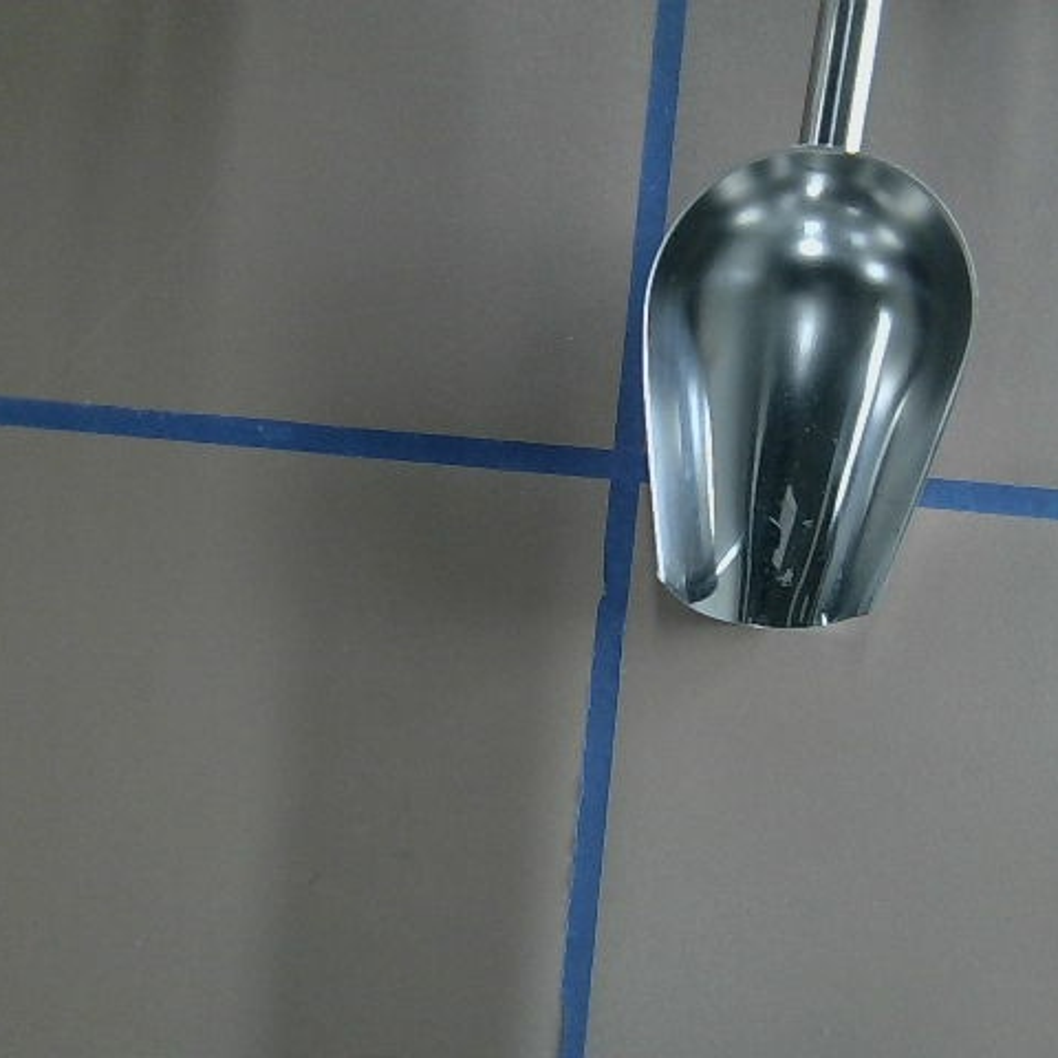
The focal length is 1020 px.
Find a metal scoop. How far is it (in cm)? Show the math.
Location: (807, 395)
Opposite edges: (647, 303), (970, 323)
Apparent size = √((970 - 647)² + (323 - 303)²) = 324 px
Actual size ≈ 9.6 cm
Depth = focal length × actual size / apparent size = 1020 × 9.6 / 324 = 30.2 cm
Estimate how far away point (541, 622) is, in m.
0.35
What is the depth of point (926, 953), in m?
0.34
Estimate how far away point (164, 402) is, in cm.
35.3
